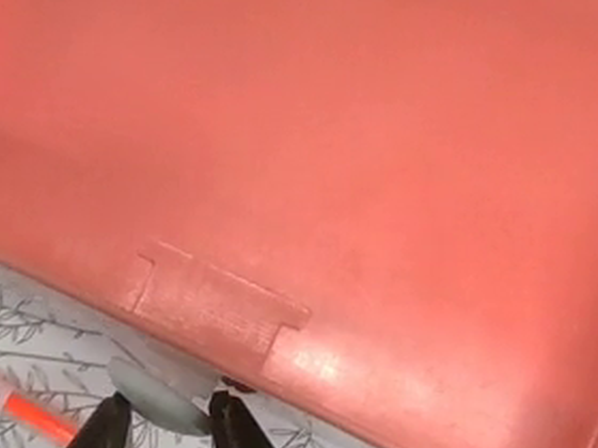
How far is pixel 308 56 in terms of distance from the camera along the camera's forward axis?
7.76 inches

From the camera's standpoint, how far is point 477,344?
191mm

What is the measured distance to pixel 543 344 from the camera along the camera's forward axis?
0.19m

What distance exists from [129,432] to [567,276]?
110 millimetres

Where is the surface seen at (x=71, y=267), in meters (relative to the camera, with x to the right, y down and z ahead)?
(-0.051, 0.010, 0.183)

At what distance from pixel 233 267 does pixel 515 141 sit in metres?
0.07

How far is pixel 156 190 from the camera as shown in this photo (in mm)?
191

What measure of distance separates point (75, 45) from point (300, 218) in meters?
0.07

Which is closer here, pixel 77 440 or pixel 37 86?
pixel 77 440

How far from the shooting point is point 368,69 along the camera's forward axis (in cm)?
19.7

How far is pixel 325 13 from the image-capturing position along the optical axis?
0.20 metres

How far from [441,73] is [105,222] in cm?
8.2

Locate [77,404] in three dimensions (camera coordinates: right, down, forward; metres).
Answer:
(-0.068, 0.056, 0.249)

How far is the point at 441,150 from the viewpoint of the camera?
0.19m

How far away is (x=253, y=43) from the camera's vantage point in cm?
19.9

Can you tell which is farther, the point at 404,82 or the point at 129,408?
the point at 404,82

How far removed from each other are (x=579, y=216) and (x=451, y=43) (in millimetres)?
48

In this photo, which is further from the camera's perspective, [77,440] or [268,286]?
[268,286]

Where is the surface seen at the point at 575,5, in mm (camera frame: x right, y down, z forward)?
(60, -48, 202)

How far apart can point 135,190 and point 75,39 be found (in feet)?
0.12

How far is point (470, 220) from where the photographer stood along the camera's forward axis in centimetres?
19.3
